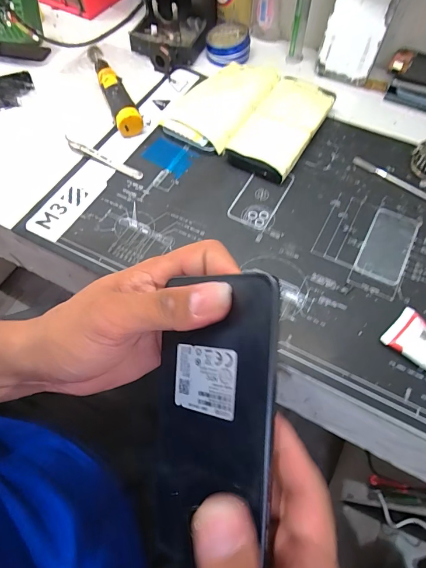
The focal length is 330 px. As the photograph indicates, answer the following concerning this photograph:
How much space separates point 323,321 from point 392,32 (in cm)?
41.6

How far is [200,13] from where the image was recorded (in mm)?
553

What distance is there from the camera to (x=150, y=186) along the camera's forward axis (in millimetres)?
398

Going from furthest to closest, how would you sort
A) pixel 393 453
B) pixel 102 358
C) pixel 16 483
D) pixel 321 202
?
1. pixel 321 202
2. pixel 393 453
3. pixel 16 483
4. pixel 102 358

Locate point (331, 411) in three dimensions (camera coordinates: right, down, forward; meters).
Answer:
(0.119, 0.129, 0.320)

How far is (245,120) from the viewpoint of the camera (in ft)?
1.394

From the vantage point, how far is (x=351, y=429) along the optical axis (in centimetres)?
32.9

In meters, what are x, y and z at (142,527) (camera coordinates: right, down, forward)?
(-0.077, 0.267, 0.338)

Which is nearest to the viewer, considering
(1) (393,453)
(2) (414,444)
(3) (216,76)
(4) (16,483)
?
(4) (16,483)

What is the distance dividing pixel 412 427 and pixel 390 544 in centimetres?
81.3

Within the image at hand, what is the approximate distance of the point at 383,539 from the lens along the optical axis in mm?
799

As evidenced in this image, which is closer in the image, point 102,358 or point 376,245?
point 102,358

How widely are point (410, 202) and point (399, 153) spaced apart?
77 millimetres

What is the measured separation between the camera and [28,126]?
492mm

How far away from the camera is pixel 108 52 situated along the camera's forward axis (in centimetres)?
52.7

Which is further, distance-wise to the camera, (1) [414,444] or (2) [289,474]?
(1) [414,444]

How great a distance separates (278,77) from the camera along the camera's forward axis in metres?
0.459

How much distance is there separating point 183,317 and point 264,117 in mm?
339

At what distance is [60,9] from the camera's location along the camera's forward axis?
0.596 m

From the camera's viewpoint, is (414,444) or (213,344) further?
(414,444)

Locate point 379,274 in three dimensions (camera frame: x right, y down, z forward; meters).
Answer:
(0.165, -0.007, 0.330)

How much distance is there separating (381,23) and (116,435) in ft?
1.931

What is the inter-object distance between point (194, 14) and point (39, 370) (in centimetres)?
58.1
